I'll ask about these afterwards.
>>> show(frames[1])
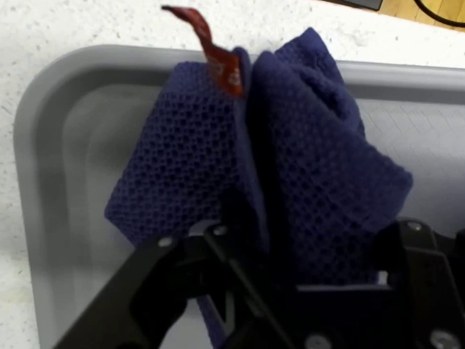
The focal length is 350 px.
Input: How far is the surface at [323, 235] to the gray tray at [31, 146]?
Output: 6.3 in
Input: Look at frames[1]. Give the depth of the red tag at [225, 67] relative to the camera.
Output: 5.6 in
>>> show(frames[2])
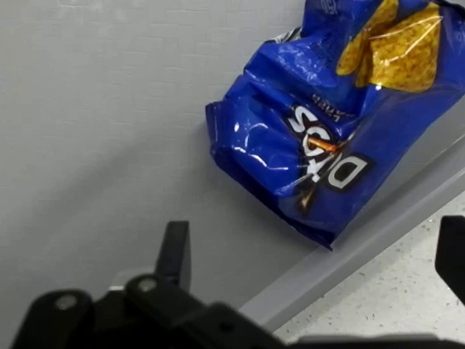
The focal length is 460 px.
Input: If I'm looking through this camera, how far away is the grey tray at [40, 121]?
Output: 10.7 in
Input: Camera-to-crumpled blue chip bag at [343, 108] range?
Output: 8.5 in
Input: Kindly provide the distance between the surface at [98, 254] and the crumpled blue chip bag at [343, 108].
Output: 7.2 in
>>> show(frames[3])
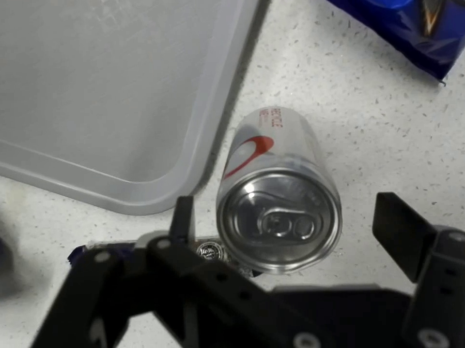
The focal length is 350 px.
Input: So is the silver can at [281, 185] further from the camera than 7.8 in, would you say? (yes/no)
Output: no
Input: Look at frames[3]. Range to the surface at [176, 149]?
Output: 10.1 in
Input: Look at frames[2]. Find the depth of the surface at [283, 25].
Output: 10.0 in
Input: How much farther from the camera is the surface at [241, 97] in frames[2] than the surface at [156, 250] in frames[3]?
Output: 4.7 in
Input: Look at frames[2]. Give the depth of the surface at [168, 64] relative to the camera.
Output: 10.3 in
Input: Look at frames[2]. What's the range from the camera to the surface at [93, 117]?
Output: 10.7 in
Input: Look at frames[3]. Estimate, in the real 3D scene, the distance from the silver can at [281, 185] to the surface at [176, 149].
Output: 4.9 in
